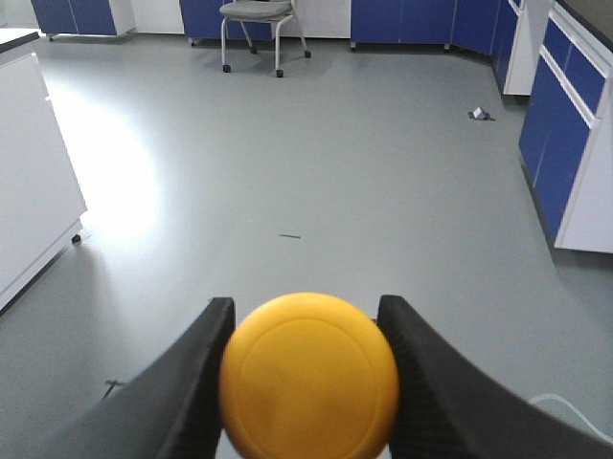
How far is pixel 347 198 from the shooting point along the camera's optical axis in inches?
82.32

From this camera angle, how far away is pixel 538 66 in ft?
6.669

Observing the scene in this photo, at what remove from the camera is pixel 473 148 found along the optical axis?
242.6 cm

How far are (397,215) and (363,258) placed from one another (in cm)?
32.2

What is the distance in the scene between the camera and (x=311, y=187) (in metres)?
2.173

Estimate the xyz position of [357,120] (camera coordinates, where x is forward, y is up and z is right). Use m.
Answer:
(2.787, 0.547, 0.308)

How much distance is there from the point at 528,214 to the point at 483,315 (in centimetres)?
63.4

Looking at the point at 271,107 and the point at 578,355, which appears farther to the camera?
the point at 271,107

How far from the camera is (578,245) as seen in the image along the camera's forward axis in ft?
5.279

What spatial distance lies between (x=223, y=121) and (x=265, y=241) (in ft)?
4.113

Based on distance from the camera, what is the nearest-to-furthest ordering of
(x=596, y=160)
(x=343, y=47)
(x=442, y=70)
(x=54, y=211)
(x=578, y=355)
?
(x=578, y=355), (x=596, y=160), (x=54, y=211), (x=442, y=70), (x=343, y=47)

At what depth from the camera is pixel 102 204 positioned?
2.136 metres

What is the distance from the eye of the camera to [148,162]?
2.462 meters

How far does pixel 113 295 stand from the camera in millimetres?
1633

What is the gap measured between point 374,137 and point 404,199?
641 mm

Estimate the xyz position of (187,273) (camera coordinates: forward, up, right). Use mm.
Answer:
(1711, -219, -427)

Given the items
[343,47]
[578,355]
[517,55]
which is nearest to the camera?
[578,355]

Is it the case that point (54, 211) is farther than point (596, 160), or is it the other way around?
point (54, 211)

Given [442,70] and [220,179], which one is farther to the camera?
[442,70]

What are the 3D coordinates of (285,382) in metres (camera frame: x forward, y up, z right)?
(0.099, -0.035, -0.004)

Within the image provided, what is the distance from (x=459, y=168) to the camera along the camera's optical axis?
7.431ft

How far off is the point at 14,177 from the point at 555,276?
181.9 centimetres

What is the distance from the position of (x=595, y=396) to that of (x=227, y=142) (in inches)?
79.31
